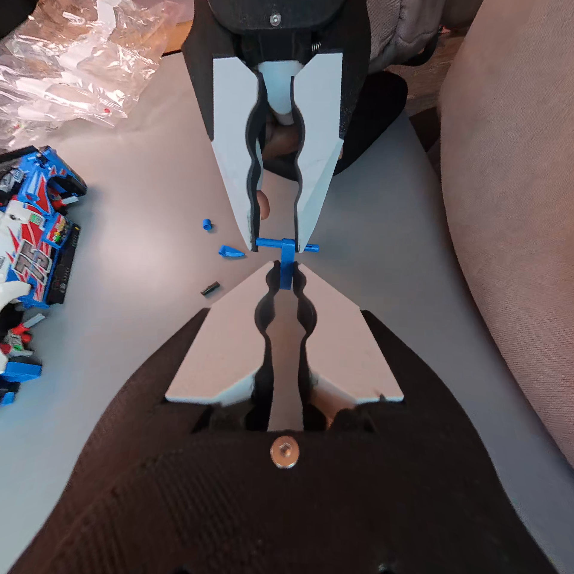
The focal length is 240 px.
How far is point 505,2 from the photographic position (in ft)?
0.426

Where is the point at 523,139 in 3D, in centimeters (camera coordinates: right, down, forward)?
(11.8, -7.4, 12.0)

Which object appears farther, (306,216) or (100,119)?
(100,119)

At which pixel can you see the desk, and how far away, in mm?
(388, 279), 180 mm

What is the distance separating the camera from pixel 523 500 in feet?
0.380

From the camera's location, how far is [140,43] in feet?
1.251

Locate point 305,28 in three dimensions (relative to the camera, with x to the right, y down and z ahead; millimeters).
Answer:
(9, -130, 121)

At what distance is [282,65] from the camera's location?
14.2 centimetres

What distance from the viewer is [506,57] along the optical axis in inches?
5.03

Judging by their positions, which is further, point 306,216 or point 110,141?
point 110,141

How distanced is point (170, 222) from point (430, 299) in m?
0.246

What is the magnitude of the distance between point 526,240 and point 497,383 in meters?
0.081

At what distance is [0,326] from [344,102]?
297mm

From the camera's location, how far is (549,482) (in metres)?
0.117

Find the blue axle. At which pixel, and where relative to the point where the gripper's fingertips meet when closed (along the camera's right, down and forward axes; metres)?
[270,242], offset (-0.010, -0.013, -0.006)

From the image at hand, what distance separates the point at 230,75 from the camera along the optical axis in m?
0.129

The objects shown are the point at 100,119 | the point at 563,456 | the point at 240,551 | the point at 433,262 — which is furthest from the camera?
the point at 100,119

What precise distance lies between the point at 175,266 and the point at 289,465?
0.673 ft

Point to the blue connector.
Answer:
(287, 264)

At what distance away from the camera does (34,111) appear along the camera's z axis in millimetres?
358
